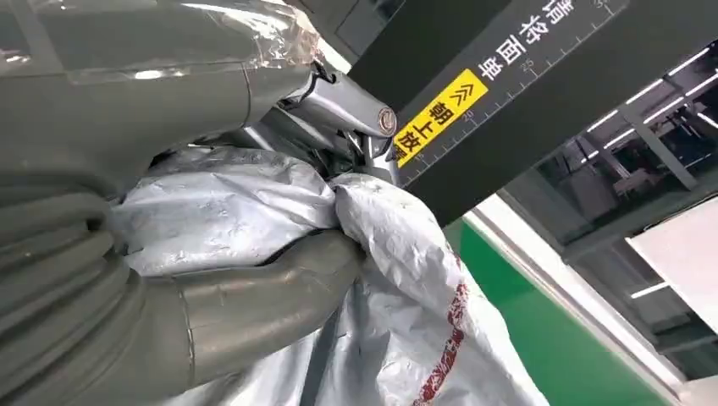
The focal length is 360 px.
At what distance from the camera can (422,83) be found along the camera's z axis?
246 millimetres

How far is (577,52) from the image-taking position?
0.691ft

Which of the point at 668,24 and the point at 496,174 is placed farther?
the point at 496,174

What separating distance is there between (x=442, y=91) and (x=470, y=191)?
8.2 centimetres

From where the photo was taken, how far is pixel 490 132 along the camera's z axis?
0.252 meters

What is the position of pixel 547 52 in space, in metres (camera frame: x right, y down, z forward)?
(0.109, -0.092, 0.215)

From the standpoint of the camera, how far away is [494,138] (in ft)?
0.832

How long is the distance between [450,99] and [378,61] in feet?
0.180

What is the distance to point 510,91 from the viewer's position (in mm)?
233

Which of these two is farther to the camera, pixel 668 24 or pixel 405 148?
pixel 405 148

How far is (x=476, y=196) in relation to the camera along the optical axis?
0.283 meters

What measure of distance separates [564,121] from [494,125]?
43mm

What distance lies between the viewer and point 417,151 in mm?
275

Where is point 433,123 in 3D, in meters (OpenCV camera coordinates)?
(0.049, -0.059, 0.259)

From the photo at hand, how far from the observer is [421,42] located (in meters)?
0.232

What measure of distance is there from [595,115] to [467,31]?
3.83 inches

